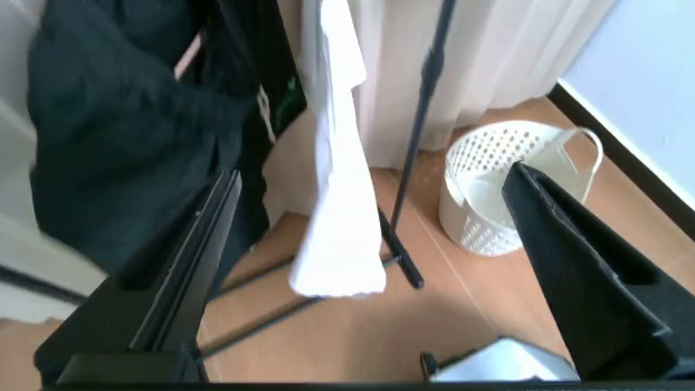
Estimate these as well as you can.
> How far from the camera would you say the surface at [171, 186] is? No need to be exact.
311 mm
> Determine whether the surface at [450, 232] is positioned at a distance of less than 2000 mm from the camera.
yes
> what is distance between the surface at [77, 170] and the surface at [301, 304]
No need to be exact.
993 mm
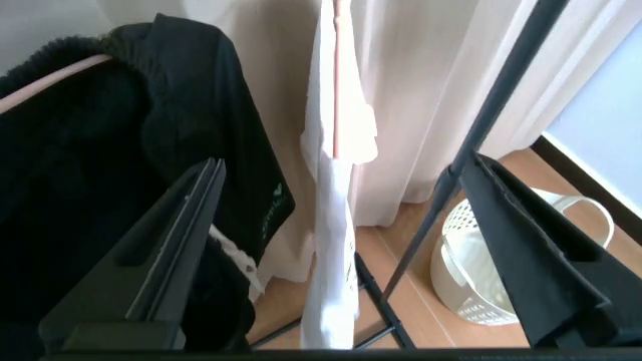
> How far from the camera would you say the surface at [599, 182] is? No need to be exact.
1175 mm
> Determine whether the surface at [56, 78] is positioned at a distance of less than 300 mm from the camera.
yes
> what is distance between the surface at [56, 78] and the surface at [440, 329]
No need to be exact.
1158 mm
